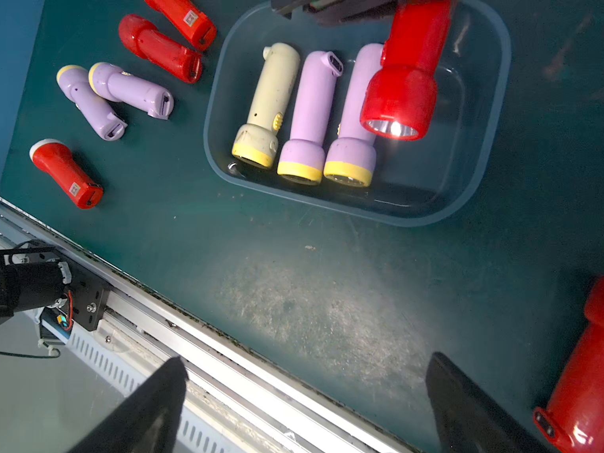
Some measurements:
<question>How much further along its pointing direction must the tool tip go to reach the level of the metal rail?</question>
<answer>Looks like 167 mm.</answer>
<question>What's the horizontal offset of the blue-grey storage box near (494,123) from the tool tip in this view?</question>
<answer>That's 135 mm to the right.</answer>
<question>How big is the sideways gap from the hand to the pale green flashlight near (267,107), and which way?</question>
<answer>It comes to 34 mm to the left.</answer>
<question>State the distance between the gripper fingertips and the red flashlight near (407,78).</question>
<answer>172 mm in a straight line.</answer>
<question>Whether the metal rail is to the gripper's right. (yes/no)</question>
<answer>no</answer>
